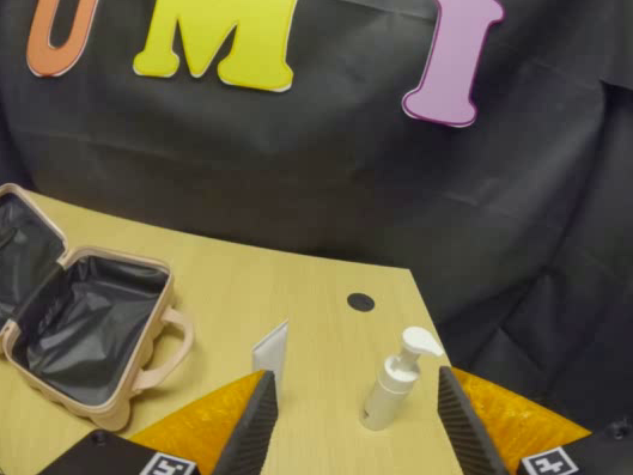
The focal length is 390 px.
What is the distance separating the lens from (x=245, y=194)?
2.530 ft

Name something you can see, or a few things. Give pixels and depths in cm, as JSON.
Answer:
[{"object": "white pump bottle", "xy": [394, 384], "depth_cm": 41.2}, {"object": "open suitcase", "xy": [62, 306], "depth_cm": 54.3}, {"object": "small white box", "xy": [272, 351], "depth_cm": 39.6}]

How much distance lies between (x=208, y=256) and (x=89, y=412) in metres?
0.47

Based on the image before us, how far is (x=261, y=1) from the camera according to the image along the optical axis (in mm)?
564

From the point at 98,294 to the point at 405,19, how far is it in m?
0.80

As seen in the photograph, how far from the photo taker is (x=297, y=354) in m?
0.58

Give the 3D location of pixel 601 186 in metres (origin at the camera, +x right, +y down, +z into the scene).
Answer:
(0.692, -0.129, 0.724)

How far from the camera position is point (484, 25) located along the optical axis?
559 mm

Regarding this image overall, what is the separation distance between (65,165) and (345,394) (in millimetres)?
836

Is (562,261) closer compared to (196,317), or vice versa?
(196,317)

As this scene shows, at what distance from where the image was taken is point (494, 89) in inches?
25.71

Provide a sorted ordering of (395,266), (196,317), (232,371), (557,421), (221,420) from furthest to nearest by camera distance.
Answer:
(395,266) > (196,317) > (232,371) > (221,420) > (557,421)

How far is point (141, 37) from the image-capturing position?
616 millimetres

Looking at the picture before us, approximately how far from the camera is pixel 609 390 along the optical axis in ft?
2.07

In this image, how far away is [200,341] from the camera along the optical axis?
0.57 meters

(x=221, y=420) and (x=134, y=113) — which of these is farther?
(x=134, y=113)

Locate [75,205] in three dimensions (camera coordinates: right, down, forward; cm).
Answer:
(-61.9, -7.6, 82.0)

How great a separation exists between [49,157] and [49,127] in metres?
0.09
